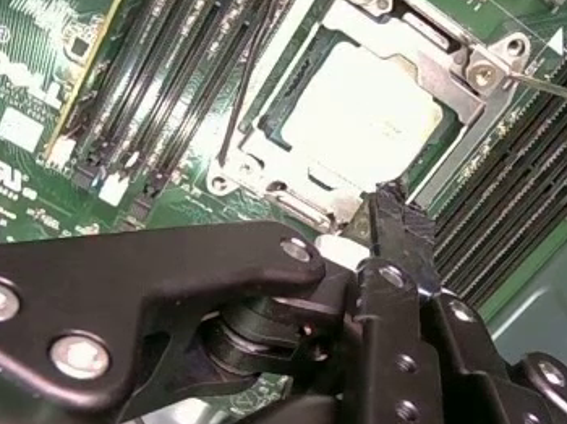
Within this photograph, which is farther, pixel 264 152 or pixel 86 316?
pixel 264 152

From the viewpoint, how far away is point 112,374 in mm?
71

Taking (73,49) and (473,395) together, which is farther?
(73,49)

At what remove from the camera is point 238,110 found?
0.199m

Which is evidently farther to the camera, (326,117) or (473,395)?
(326,117)

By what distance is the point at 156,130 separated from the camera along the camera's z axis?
8.77 inches

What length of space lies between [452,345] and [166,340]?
4.8 cm

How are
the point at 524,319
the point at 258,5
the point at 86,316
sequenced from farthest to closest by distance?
the point at 524,319, the point at 258,5, the point at 86,316

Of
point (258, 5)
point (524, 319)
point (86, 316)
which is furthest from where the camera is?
point (524, 319)

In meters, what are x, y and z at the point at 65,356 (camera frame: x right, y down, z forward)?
(-0.023, 0.016, 0.070)

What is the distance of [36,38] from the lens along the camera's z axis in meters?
0.216

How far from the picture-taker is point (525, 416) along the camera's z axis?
8.9 centimetres

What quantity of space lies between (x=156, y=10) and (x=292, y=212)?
78 millimetres

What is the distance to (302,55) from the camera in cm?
20.7

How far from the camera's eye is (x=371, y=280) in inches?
4.68

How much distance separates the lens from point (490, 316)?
0.804ft

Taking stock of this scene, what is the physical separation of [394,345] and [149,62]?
147mm

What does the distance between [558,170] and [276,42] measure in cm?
10.5

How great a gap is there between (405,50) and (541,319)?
0.107 metres

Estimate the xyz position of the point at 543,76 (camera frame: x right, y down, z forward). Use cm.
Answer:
(8.5, -4.4, 20.6)

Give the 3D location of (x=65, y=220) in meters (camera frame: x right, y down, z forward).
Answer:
(-0.080, 0.004, 0.246)

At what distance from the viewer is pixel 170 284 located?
9.1cm
